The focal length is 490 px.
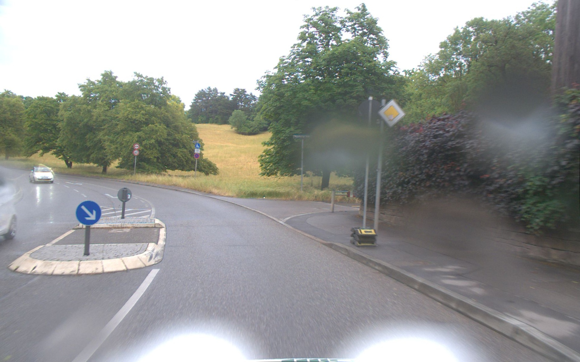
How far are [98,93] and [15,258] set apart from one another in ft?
192

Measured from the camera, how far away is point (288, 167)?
3417cm

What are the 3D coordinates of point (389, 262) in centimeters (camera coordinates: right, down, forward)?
(156, 134, 805)

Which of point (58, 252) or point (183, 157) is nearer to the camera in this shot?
point (58, 252)

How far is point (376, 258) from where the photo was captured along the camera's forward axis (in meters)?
8.54

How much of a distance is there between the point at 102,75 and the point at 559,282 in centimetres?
6785

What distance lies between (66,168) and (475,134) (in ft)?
242

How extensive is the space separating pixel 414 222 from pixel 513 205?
4603 mm

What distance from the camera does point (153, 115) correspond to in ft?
193

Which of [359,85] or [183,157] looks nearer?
[359,85]

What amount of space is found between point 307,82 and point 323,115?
7.64 ft

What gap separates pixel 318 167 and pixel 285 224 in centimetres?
1958

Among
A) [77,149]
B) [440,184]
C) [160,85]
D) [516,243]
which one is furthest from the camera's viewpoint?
[77,149]

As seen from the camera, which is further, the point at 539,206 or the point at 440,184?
the point at 440,184

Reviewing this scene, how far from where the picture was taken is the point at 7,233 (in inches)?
433

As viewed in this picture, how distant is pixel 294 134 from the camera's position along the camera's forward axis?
3224 cm

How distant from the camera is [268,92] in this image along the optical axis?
110 ft

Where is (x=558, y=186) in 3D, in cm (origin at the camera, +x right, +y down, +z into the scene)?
(424, 13, 784)

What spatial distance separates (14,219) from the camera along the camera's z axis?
455 inches

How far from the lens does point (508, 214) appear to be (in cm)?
895

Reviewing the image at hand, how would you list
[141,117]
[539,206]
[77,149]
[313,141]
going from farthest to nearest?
[77,149] > [141,117] > [313,141] > [539,206]

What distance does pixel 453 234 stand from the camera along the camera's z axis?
11.3 m

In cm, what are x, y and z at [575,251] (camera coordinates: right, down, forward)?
(449, 112, 781)
